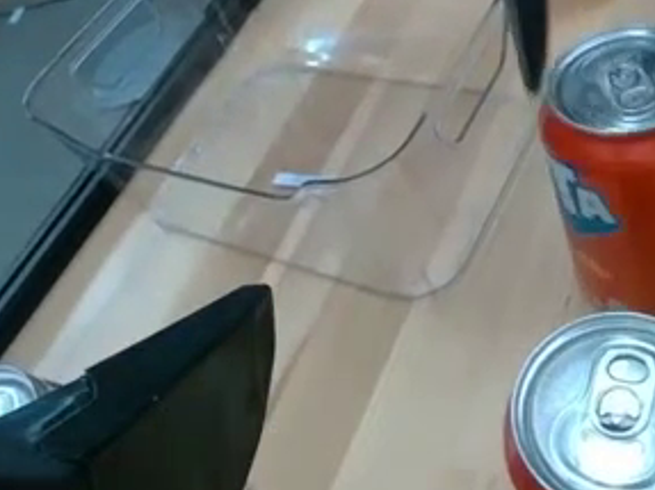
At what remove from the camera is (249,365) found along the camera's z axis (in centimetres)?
9.8

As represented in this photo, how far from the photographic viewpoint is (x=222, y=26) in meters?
0.574

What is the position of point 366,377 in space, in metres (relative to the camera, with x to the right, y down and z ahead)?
(0.020, 0.063, 0.361)

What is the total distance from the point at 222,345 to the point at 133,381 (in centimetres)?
1.3

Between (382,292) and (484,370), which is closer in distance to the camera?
(484,370)

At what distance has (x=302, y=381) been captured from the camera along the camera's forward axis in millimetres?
374

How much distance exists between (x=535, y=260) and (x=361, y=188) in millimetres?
117

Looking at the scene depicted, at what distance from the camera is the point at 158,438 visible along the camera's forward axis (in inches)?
2.92

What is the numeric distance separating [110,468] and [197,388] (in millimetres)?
17

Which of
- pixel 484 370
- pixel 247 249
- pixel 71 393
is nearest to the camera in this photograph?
pixel 71 393

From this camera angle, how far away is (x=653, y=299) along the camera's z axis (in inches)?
11.84

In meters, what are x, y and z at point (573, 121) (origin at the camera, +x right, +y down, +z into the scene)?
(0.089, -0.044, 0.256)

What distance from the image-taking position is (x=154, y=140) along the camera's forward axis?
53.2cm

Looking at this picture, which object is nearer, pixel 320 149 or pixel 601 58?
pixel 601 58

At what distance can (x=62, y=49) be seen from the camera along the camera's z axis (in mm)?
2597

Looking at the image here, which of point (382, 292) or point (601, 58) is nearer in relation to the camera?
point (601, 58)

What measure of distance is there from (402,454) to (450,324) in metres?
0.066

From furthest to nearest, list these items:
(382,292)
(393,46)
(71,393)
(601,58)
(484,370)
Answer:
(393,46)
(382,292)
(484,370)
(601,58)
(71,393)

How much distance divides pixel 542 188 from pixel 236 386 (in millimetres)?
318

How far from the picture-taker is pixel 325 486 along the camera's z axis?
0.339 metres

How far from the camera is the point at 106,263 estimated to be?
0.480m

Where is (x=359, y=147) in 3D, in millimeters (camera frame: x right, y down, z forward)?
(20, -61, 453)

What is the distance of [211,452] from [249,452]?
0.015m
